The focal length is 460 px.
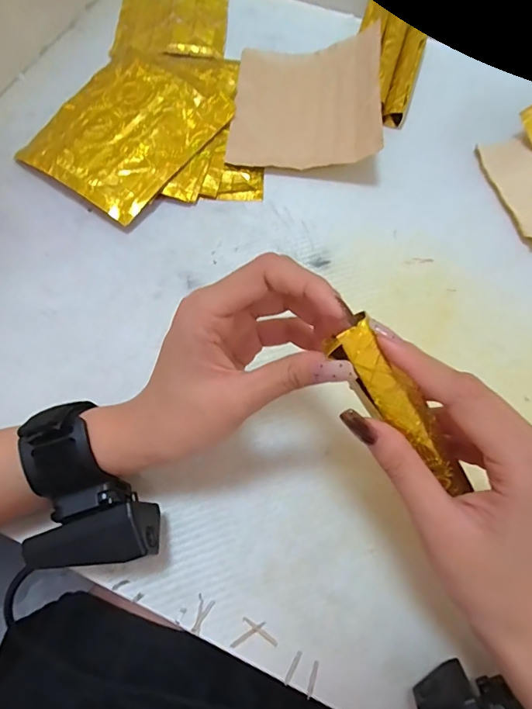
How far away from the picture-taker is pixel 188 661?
0.363 metres

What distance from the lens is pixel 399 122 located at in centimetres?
41.5

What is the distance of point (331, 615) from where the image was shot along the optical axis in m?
0.272

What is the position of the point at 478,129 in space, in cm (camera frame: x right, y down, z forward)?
(19.3, -20.3, 41.6)

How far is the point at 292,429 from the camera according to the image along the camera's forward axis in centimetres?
31.5

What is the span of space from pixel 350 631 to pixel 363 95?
1.330 feet

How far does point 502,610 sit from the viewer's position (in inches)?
7.69

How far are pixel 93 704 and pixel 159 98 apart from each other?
0.487 meters

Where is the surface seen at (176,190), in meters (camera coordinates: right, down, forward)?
(-0.074, -0.136, 0.382)

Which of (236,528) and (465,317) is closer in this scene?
(236,528)

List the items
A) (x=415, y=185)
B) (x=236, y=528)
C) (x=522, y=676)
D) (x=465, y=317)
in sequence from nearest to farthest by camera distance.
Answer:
(x=522, y=676)
(x=236, y=528)
(x=465, y=317)
(x=415, y=185)

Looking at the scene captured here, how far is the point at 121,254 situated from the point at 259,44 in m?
0.276

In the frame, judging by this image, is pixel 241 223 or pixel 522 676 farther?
pixel 241 223

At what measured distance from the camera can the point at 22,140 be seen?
1.362 feet

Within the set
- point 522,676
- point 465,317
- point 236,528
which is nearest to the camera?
point 522,676

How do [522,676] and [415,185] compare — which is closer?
[522,676]

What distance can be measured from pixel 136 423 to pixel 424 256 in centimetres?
26.1

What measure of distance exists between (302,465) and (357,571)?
0.232 ft

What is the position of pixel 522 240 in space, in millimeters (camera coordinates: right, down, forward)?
(206, -92, 370)

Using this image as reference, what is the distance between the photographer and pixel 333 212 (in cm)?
38.5

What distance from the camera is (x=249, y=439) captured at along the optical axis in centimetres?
31.3

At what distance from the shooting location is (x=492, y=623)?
19.8 cm

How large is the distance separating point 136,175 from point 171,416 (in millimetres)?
239
